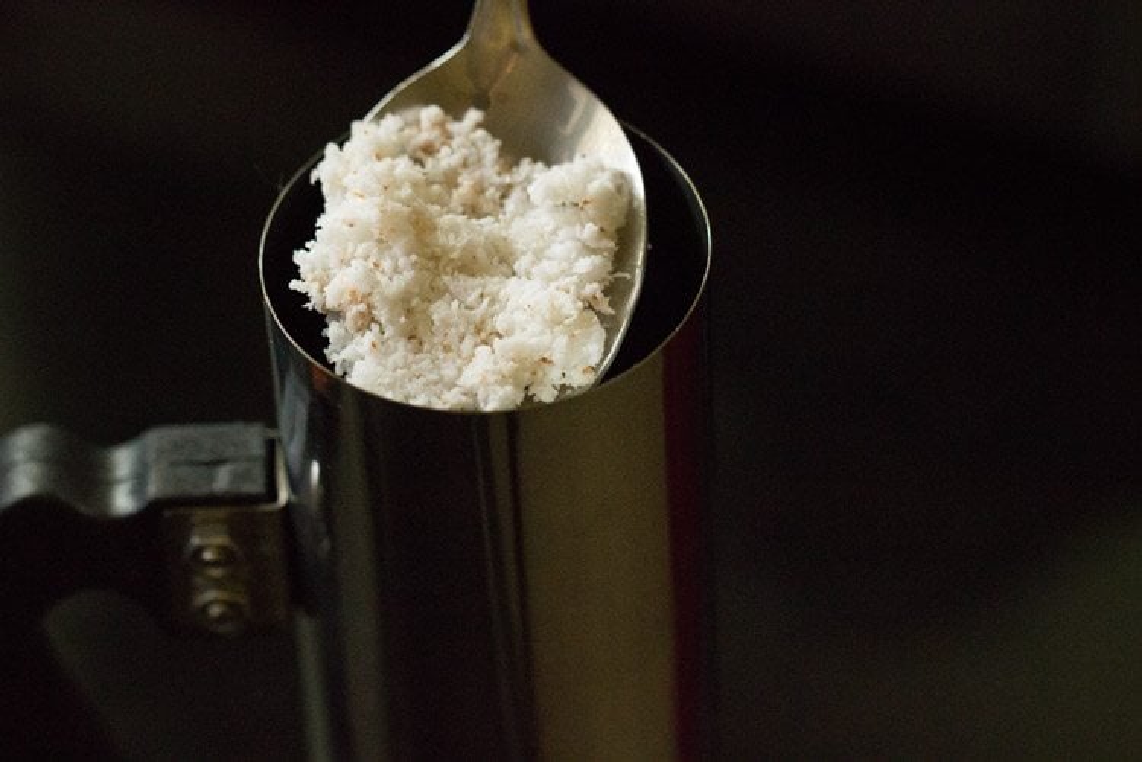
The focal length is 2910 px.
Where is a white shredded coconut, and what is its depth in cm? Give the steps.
Pixel: (459, 264)
Edges: (318, 218), (608, 313)
Size in the image = √((608 - 318)² + (313 - 218)²) = 305 px
Physical size ≈ 4.0 cm
Distance from the camera = focal length × physical size / size in the image = 2910 × 4.0 / 305 = 38.2 cm
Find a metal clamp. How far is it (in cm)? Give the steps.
Pixel: (229, 563)
Edges: (207, 631), (274, 445)
Size in the image = √((274 - 207)² + (631 - 445)²) = 198 px
Physical size ≈ 2.8 cm
Distance from the camera = focal length × physical size / size in the image = 2910 × 2.8 / 198 = 41.2 cm
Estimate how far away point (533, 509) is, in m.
0.374
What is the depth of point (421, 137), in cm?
40.4
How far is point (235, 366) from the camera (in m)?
0.535
